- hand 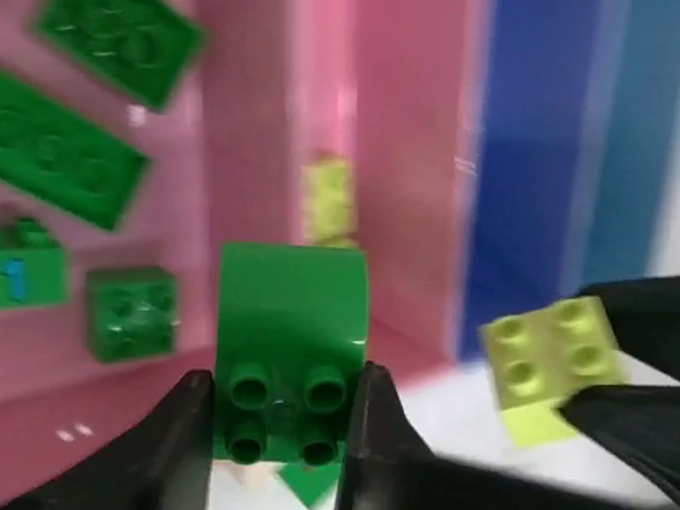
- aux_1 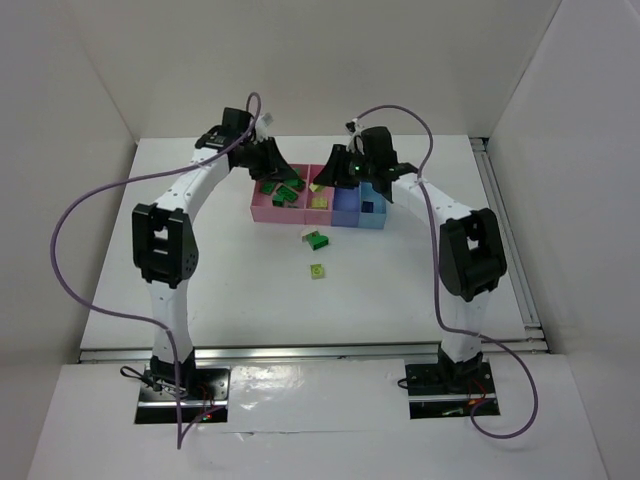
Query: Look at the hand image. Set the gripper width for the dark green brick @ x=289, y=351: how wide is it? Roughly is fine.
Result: Around 0.03m
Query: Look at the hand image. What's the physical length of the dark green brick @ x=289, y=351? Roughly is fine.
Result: Around 0.05m
